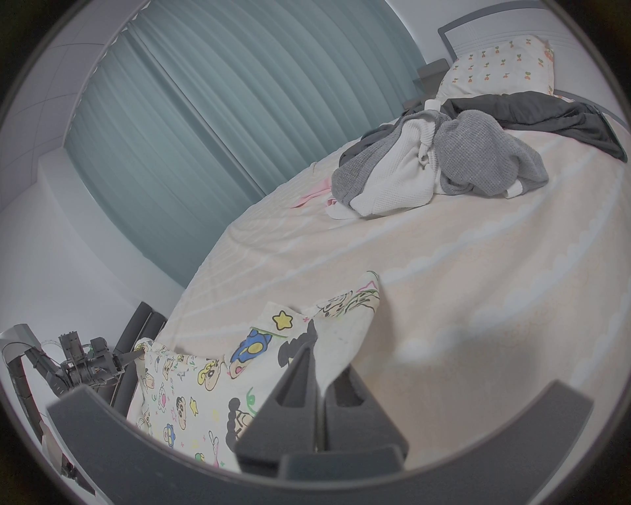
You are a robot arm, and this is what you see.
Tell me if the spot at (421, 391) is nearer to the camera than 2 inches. No
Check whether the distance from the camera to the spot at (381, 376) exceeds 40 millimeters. Yes
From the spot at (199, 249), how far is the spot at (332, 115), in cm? 172.5 centimeters
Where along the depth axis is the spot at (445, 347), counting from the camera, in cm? 8.9 centimeters
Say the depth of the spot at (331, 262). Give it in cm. 22.7 centimeters
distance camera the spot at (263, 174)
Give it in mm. 1209 millimeters
